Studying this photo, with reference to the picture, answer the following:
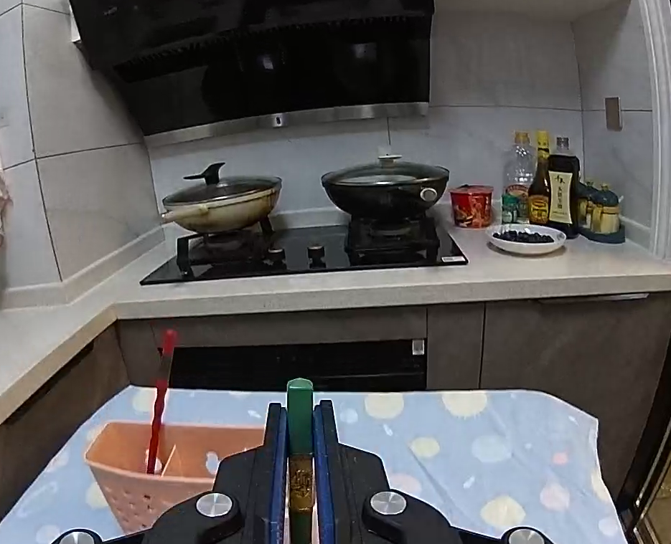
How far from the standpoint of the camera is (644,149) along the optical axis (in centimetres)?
92.4

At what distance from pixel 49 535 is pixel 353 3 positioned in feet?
3.734

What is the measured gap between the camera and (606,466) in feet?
3.274

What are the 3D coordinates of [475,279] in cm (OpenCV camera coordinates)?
(27.9, 1.1, 85.9)

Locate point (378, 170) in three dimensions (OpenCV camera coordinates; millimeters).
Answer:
(106, -246, 1061)

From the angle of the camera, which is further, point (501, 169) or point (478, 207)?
point (501, 169)

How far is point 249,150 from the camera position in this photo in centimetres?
137.5

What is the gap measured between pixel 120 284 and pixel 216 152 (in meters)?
0.570

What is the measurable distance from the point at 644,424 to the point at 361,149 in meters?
1.168

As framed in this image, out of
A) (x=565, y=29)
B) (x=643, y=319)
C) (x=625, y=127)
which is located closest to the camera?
(x=643, y=319)

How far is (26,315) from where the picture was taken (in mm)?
879

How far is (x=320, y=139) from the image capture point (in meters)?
1.354

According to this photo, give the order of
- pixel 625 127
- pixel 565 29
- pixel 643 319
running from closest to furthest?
1. pixel 643 319
2. pixel 625 127
3. pixel 565 29

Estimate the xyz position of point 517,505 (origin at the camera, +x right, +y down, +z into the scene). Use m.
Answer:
(0.195, 0.238, 0.390)

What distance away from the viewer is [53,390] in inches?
26.96

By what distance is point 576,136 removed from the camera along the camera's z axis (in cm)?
128.4

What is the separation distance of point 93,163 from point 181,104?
33.3cm

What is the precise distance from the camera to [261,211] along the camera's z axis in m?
1.134

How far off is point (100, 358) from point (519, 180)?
1235 millimetres

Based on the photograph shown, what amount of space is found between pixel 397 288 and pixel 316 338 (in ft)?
0.661

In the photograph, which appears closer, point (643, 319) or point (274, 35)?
point (643, 319)

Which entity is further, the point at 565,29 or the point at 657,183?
the point at 565,29

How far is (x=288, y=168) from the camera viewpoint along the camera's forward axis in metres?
1.388
